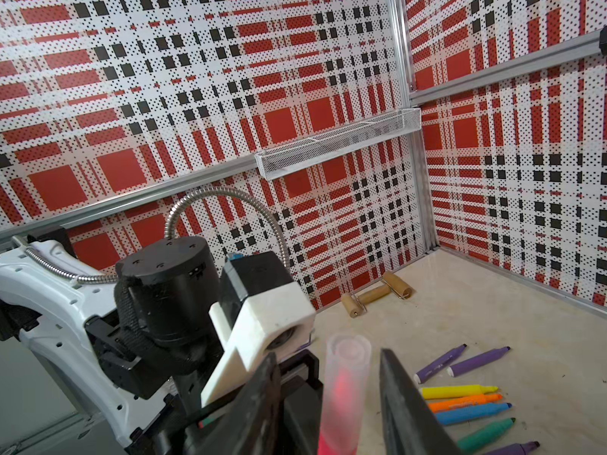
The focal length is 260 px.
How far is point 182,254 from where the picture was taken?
0.194 m

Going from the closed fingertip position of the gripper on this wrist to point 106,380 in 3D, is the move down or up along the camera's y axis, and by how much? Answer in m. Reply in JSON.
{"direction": "down", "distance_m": 0.136}

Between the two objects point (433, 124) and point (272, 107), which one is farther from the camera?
point (433, 124)

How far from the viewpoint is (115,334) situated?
0.246 m

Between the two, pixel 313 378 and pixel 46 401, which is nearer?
pixel 313 378

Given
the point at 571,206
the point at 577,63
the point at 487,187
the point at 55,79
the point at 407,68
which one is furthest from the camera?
the point at 407,68

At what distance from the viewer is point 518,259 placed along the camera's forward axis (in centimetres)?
60.7

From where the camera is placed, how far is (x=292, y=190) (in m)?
0.698

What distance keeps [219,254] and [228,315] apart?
22.83 inches

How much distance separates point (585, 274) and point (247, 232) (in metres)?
0.772

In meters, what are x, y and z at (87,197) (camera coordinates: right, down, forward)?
(-0.445, -0.059, 0.579)

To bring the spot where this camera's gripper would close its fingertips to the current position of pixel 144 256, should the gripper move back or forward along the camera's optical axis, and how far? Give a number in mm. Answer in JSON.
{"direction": "forward", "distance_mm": 108}

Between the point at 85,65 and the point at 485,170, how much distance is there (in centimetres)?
89.2

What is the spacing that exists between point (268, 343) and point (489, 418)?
44.6 cm

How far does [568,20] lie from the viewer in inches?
14.41

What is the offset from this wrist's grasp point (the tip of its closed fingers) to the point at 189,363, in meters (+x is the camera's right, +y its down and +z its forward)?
(-0.094, 0.045, 0.105)

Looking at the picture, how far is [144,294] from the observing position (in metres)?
0.184

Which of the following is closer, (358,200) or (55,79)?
(55,79)

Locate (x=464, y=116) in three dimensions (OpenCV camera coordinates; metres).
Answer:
(0.404, -0.261, 0.597)

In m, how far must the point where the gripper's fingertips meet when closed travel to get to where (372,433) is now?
0.414

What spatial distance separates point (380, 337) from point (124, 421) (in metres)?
0.455

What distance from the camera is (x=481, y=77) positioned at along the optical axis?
506 mm

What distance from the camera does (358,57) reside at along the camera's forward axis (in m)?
0.669

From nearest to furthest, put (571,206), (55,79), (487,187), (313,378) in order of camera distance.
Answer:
1. (313,378)
2. (571,206)
3. (55,79)
4. (487,187)

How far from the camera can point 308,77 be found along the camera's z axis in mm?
645

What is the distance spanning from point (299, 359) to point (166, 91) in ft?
1.972

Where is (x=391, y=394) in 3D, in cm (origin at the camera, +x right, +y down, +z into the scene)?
(2.7, 4.7, 7.5)
